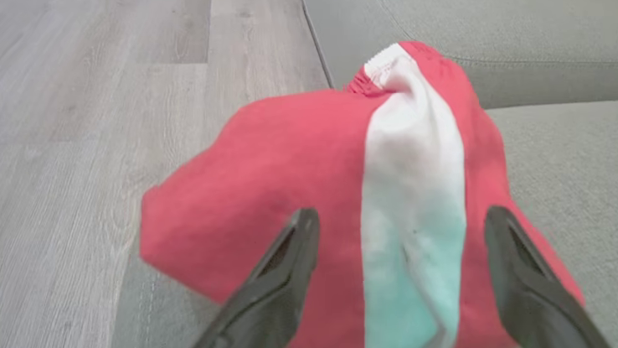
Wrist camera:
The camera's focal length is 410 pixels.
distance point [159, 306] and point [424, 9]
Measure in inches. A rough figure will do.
about 20 in
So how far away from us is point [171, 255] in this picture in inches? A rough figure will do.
about 6 in
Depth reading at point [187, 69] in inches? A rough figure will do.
about 44 in
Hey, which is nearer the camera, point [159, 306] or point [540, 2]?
point [159, 306]
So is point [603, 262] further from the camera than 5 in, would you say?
yep
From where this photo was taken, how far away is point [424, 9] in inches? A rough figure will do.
about 23 in
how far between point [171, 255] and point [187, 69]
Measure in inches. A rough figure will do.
about 41 in
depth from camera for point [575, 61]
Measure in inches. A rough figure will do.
about 20 in
